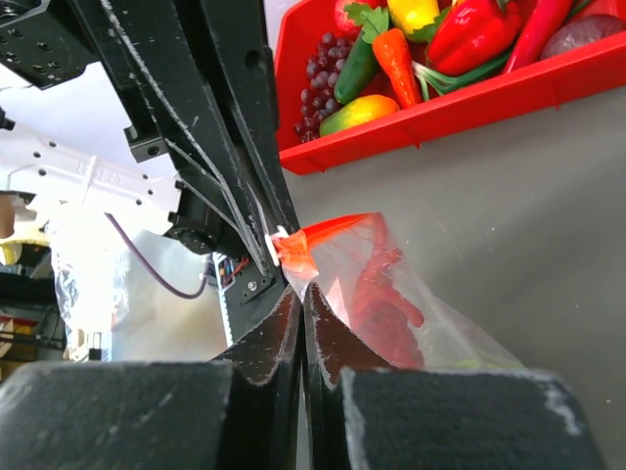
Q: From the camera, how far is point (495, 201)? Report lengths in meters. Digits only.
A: 0.389
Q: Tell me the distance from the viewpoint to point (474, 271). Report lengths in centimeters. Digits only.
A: 38.1
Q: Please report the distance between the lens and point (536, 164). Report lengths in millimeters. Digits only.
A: 374
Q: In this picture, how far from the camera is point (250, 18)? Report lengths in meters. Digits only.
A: 0.138
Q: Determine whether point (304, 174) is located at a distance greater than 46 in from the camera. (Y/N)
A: N
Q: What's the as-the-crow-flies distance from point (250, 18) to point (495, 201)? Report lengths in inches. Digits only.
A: 12.9
